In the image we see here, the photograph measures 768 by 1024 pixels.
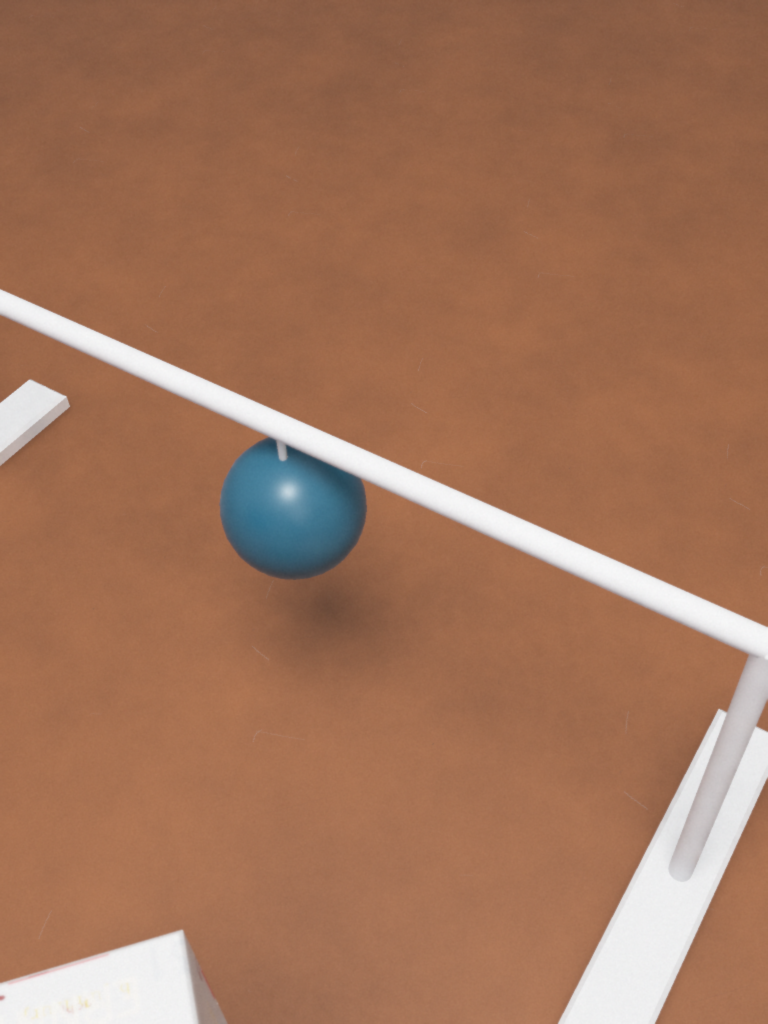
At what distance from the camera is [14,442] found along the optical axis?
62.2 centimetres

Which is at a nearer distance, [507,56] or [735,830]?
[735,830]

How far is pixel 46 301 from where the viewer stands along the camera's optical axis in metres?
0.721

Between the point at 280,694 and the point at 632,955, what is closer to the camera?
the point at 632,955

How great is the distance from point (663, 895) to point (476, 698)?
0.398ft

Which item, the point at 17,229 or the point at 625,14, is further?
the point at 625,14

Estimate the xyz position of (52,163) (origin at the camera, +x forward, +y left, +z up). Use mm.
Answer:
(834, 254, 267)

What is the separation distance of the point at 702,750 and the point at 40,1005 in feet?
1.116

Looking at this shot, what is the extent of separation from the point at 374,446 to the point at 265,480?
22.9cm

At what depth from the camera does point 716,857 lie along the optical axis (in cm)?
44.2

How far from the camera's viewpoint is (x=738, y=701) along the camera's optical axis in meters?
0.339

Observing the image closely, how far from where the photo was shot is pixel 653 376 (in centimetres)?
65.1

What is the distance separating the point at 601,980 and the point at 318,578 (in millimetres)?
236

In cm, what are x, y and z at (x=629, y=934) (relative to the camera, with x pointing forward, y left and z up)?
(42.4, -9.5, -16.4)

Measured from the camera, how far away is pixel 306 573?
16.19 inches

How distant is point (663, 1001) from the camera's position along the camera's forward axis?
1.340 ft

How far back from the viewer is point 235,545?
411 mm

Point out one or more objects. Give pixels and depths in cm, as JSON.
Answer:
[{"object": "ball", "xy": [291, 511], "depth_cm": 39.4}]
